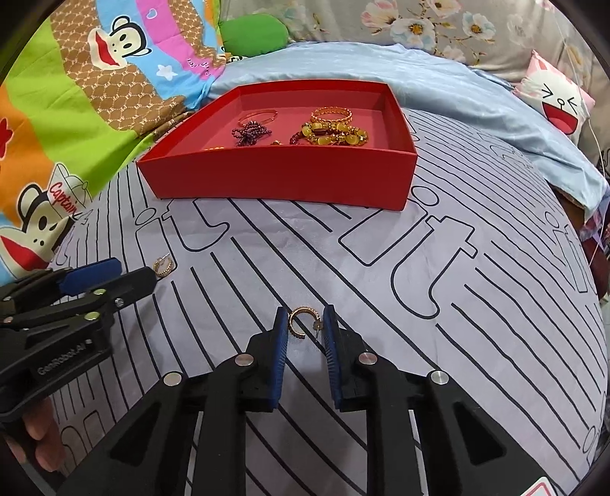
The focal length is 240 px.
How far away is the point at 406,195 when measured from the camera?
0.500 feet

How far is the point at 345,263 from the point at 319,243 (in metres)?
0.02

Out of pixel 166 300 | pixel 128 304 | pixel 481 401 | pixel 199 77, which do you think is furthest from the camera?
pixel 199 77

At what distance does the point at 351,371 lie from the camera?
0.07 meters

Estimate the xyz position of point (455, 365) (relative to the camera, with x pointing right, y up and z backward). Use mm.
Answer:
(82, -59, -101)

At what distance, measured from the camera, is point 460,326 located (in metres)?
0.11

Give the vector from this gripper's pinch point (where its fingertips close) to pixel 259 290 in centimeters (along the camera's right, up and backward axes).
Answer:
(-3.0, 1.6, -1.2)

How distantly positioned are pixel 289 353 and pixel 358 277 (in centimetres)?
6.0

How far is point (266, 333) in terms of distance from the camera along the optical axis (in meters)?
0.10

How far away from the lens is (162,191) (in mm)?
199

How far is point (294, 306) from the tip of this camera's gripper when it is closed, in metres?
0.01

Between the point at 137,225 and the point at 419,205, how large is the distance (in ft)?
0.85

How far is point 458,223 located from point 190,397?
19.9 cm

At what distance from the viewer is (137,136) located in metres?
0.31

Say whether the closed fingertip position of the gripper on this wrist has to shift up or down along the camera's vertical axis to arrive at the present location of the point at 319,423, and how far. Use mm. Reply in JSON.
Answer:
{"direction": "down", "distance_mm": 44}

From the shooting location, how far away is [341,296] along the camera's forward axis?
13.4 cm

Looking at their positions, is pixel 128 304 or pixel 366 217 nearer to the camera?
pixel 128 304

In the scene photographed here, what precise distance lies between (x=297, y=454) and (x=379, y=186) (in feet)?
0.55

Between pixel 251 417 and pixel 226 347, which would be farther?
pixel 226 347

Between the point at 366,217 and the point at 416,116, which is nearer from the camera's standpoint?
the point at 366,217

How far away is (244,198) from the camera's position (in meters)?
0.19

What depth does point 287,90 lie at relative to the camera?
0.981 ft

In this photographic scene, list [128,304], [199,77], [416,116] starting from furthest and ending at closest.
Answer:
1. [199,77]
2. [416,116]
3. [128,304]

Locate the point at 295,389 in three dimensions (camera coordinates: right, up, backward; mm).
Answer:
(-6, -67, -106)

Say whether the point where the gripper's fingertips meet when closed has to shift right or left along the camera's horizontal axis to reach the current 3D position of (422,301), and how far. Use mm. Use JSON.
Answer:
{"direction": "right", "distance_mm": 68}

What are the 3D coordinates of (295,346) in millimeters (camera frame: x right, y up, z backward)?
(-6, -48, -120)
